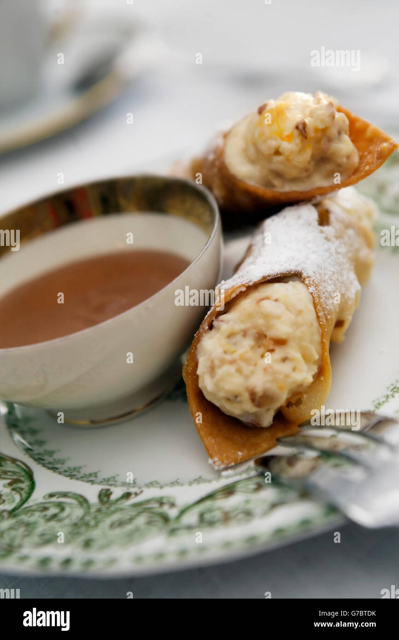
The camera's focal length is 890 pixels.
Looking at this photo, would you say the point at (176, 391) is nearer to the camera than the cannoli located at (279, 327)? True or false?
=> False.
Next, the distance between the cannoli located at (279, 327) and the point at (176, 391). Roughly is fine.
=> 5 centimeters.
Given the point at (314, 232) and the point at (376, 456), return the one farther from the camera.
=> The point at (314, 232).
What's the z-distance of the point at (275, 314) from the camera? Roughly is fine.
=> 23 centimeters.
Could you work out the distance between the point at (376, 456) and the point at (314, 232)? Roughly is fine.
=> 7 centimeters.
